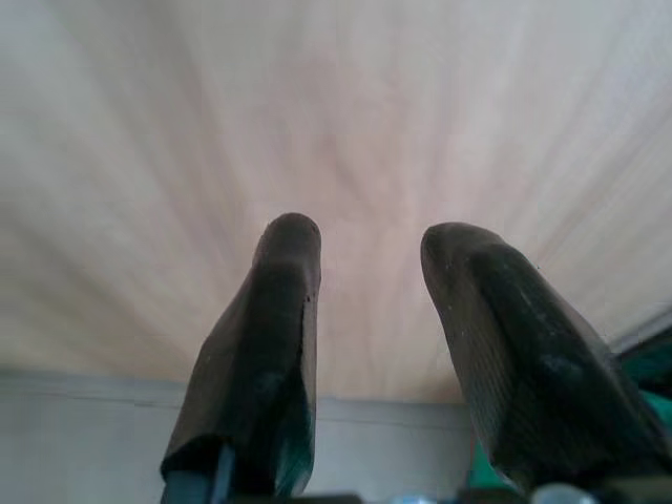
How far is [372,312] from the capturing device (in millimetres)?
358

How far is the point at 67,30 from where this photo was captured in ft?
0.53

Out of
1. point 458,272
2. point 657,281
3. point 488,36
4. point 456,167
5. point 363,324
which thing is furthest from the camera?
point 363,324

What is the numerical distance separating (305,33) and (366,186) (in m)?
0.09

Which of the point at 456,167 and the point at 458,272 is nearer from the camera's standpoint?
the point at 458,272

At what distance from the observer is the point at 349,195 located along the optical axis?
229mm

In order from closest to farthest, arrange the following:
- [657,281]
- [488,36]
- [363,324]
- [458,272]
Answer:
[458,272]
[488,36]
[657,281]
[363,324]

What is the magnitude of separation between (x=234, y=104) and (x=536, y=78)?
12.2cm

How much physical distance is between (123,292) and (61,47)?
10.71 inches

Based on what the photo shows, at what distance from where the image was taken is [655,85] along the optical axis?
0.15 metres

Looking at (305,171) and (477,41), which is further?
(305,171)

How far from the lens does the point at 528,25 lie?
0.463ft

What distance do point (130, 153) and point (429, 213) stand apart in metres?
0.16

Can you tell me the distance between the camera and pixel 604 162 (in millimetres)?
188

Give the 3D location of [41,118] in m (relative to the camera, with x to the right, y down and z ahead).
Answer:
(-0.145, -0.062, 0.208)

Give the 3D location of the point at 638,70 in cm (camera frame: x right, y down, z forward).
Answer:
(10.9, -6.2, 15.0)

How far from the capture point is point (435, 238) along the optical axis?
9.5 centimetres

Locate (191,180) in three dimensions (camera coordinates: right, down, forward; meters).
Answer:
(-0.080, -0.036, 0.235)

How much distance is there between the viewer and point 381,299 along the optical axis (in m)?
0.33

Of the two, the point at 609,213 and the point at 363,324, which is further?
the point at 363,324

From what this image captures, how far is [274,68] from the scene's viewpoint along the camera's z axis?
16.6 centimetres

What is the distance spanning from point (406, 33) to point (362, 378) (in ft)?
1.51

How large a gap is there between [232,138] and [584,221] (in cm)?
18.8
